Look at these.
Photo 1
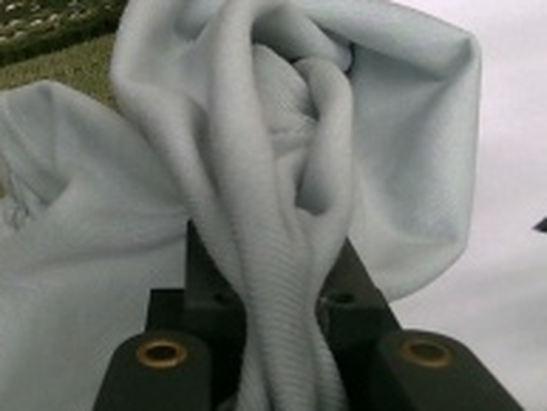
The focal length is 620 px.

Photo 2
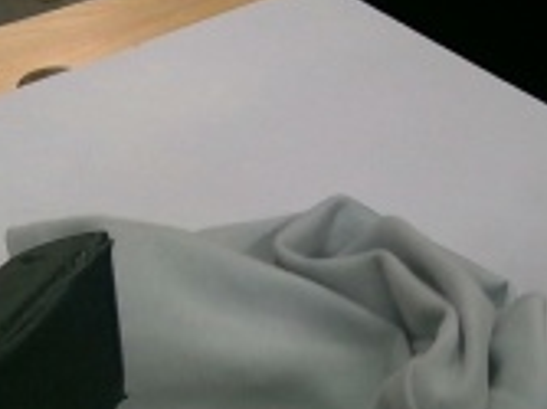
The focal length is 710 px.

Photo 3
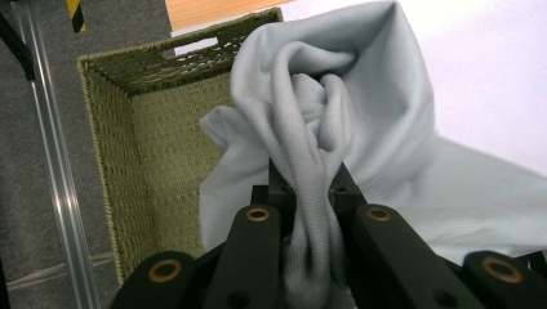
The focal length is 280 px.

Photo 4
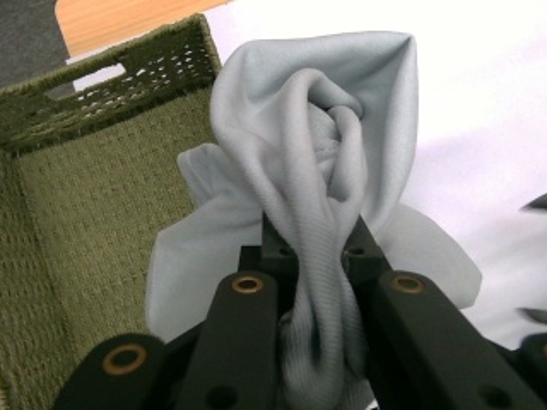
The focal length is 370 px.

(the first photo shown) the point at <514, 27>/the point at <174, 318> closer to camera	The point at <174, 318>.
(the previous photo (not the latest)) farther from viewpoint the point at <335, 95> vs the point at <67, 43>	The point at <67, 43>.
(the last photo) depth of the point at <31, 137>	39.7 cm.
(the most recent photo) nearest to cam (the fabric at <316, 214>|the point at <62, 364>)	The fabric at <316, 214>.
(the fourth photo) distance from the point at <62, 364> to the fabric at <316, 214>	39.9 cm.
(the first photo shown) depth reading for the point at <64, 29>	42.5 cm.
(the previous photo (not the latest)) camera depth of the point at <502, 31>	46.2 cm.
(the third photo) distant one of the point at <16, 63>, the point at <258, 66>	The point at <16, 63>.
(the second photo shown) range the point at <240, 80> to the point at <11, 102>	14.2 cm.
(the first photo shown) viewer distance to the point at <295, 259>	8.8 cm.
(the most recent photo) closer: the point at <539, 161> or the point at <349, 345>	The point at <349, 345>.
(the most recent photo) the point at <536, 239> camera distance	42.7 cm.
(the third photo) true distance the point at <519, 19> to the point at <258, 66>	56.1 cm.
